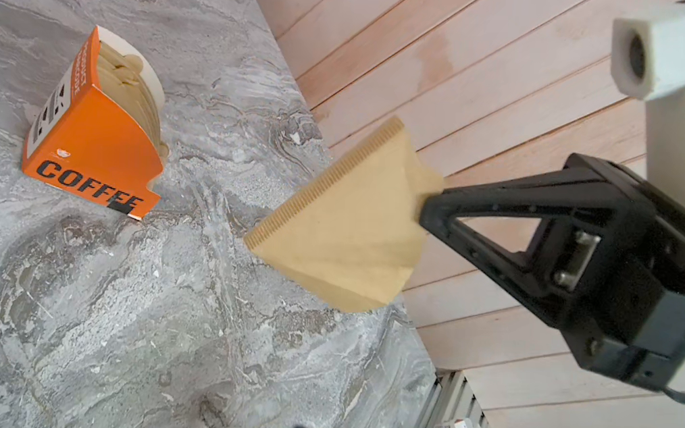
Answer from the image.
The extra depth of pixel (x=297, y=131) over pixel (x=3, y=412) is 39.3 cm.
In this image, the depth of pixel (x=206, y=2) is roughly 57.7 cm.
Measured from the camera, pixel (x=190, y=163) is 46.5 cm away.
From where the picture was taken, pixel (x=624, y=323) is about 22.6 cm away.
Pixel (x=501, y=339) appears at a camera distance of 77.9 cm.
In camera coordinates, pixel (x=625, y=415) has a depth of 74.7 cm.
